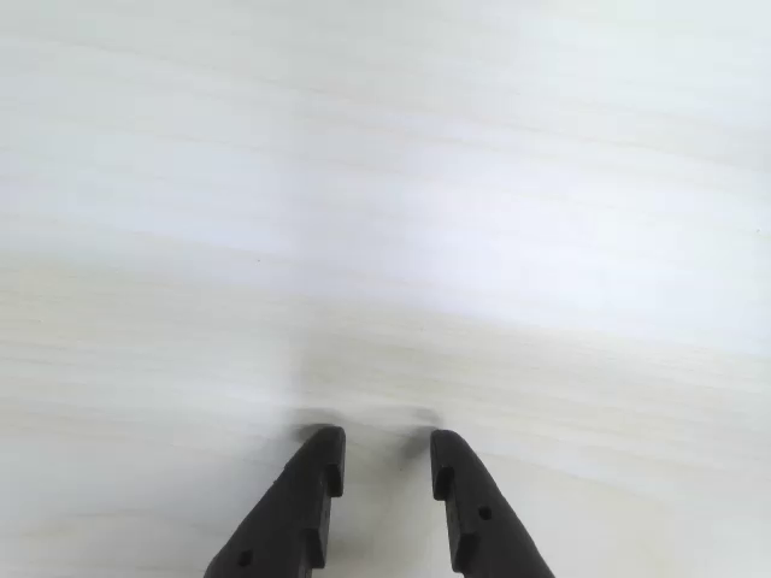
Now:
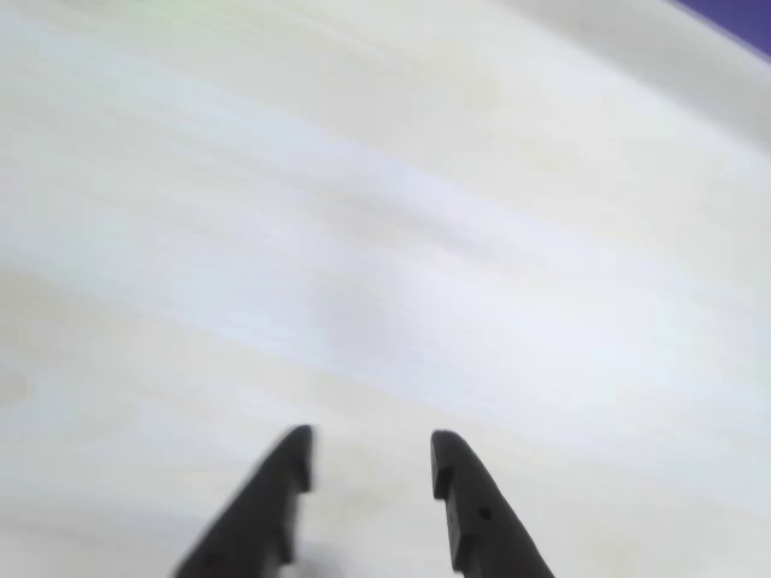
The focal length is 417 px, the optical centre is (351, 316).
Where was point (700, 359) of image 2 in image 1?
out of view
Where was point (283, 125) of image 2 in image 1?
out of view
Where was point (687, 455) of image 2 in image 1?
out of view
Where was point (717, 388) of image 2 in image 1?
out of view
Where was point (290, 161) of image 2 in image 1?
out of view
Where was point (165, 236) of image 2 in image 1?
out of view
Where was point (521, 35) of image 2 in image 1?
out of view
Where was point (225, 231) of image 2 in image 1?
out of view
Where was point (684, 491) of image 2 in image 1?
out of view
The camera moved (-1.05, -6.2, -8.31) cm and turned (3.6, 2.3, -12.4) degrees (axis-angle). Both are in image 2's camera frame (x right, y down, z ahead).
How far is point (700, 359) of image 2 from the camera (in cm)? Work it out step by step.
Same point in image 1: out of view, so can't triangulate
Depth ≈ 20.9 cm
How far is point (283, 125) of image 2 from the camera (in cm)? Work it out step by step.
Same point in image 1: out of view, so can't triangulate
Depth ≈ 19.6 cm
